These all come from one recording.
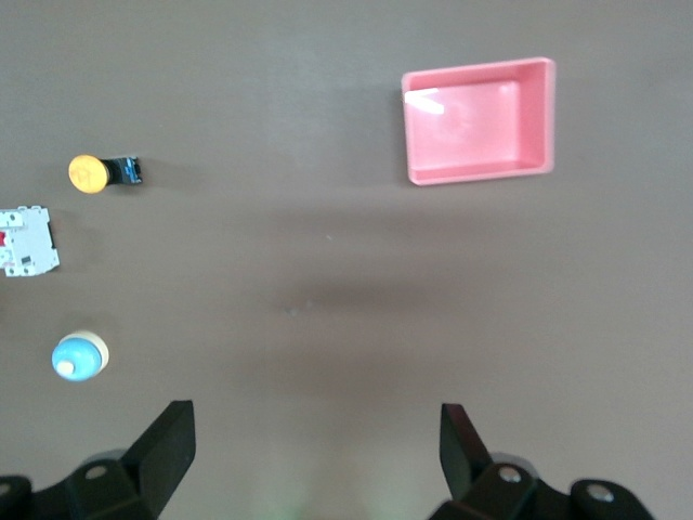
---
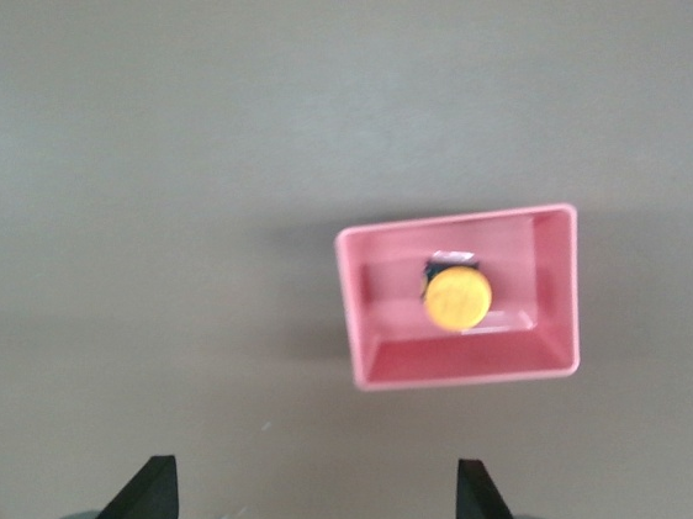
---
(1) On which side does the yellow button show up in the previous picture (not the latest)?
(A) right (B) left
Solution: B
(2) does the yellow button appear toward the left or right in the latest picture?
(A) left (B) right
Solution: B
